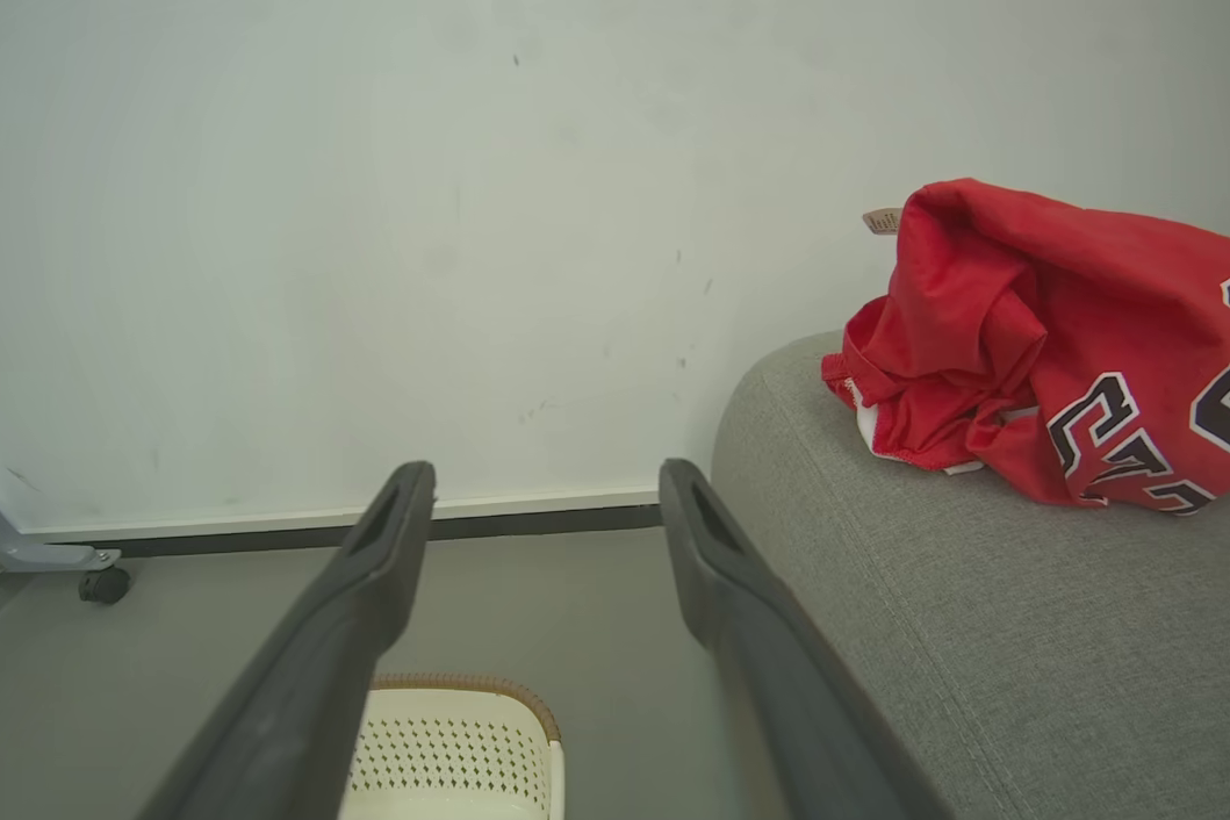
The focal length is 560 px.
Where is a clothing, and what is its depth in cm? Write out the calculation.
Location: (1063, 352)
Edges: (1041, 501), (1101, 212)
Apparent span = √((1101 - 1041)² + (501 - 212)²) = 295 px
True span ≈ 14.0 cm
Distance = focal length × true span / apparent span = 560 × 14.0 / 295 = 26.6 cm
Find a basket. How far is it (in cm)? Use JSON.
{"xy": [459, 756], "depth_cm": 52.3}
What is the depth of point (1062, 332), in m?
0.260
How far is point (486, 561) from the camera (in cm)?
81.4
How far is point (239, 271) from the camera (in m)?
0.651
